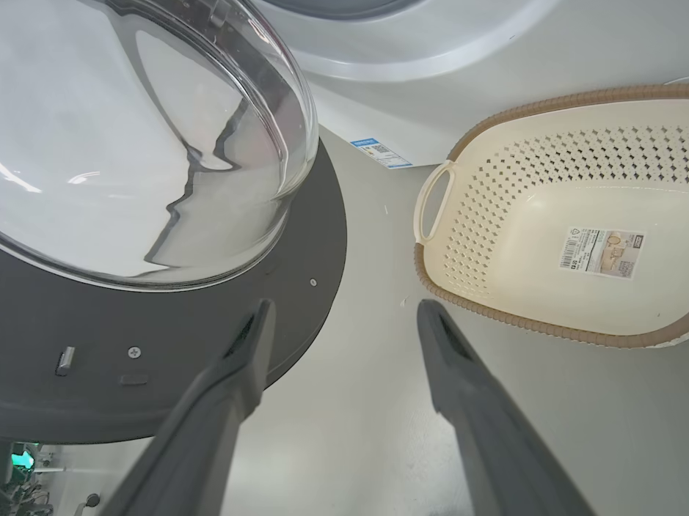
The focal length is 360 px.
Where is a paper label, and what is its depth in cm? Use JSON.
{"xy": [600, 251], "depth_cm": 43.2}
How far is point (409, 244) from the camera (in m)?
0.688
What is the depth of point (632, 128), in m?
0.350
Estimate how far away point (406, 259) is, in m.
0.682
